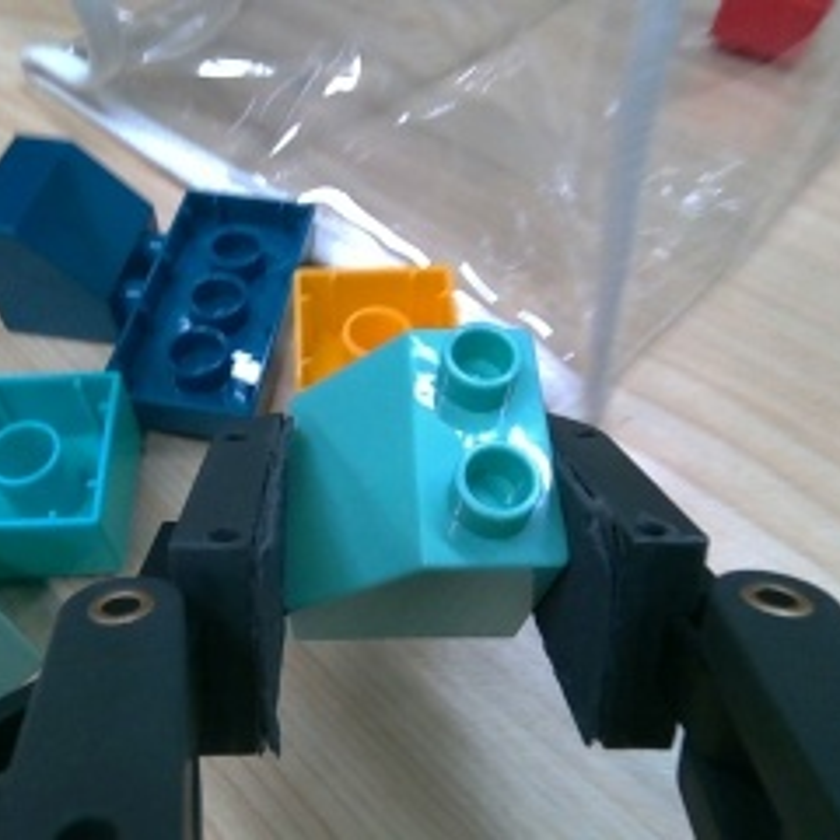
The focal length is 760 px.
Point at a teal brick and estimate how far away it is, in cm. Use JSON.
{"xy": [26, 484], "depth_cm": 12.7}
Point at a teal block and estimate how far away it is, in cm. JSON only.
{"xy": [428, 551], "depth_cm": 7.1}
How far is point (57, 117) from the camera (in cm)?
22.4
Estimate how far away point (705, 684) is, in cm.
6.6
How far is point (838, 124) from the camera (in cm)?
22.2
